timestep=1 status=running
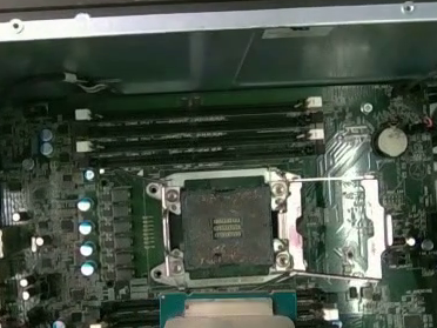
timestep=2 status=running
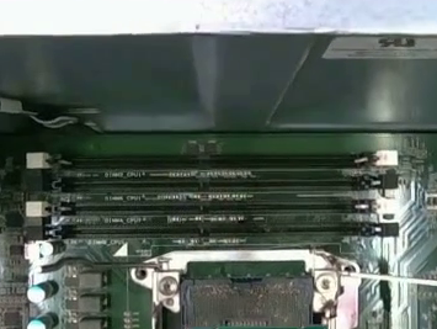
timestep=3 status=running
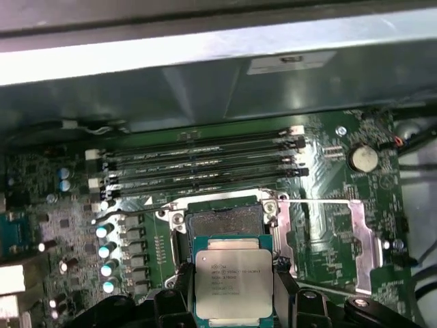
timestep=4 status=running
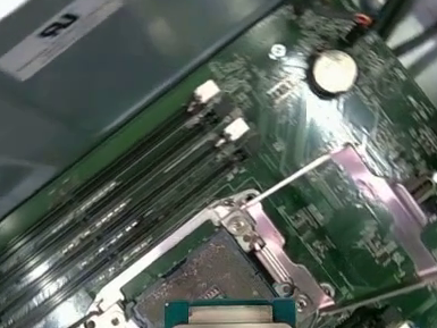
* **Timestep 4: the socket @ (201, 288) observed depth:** 20 centimeters
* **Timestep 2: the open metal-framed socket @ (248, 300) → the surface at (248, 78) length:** 11 centimeters
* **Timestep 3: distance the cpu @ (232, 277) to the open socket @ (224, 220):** 6 centimeters
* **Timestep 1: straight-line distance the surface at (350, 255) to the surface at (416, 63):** 13 centimeters
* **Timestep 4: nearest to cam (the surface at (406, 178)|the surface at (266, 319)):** The surface at (266, 319)
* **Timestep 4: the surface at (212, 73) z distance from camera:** 21 centimeters
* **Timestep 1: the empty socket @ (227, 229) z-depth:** 31 centimeters
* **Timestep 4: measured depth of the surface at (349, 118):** 22 centimeters
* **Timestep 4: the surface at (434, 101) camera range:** 23 centimeters
